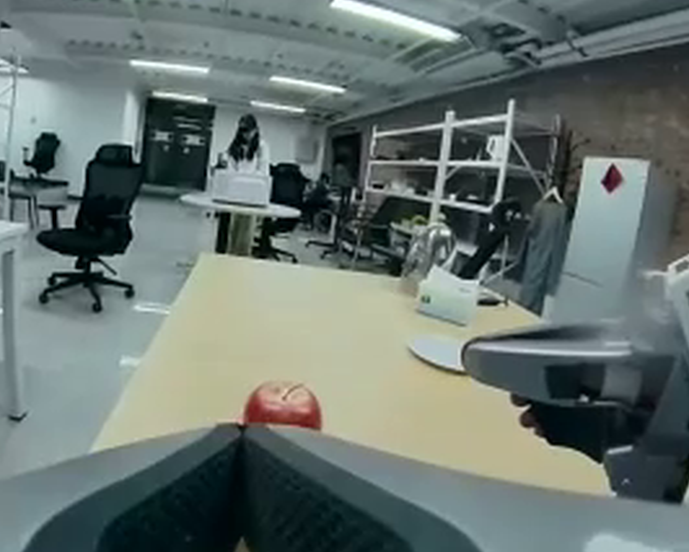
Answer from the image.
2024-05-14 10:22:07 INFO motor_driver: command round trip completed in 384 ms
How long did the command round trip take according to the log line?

384 ms

How far apart are the surface at (151, 335) and the apple near (281, 408) in real space, point to point? Measure in m.

It comes to 2.04 meters.

The surface at (151, 335) is how far from the camera? Measure in m.

About 2.09 meters from the camera.

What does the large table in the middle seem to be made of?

Light-coloured wood or wood laminate

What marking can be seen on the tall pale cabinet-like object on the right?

It has a red diamond-shaped marking near the top.

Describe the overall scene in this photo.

A gripper is at the edge of a light wooden table in a bright office or workshop, with an apple right in front of it. Other items, including a plate, stand farther along the table, and part of another robotic device is on the right. Behind are black office chairs, a white shelving unit, and a person with long dark hair near a round table.

Tell me by how much the surface at (37, 286) is farther from the camera than the surface at (420, 387). Measure in m.

Roughly 1.64 meters.

Pick the farther one: the surface at (187, 24) or the apple near (281, 408).

I'd go with the surface at (187, 24).

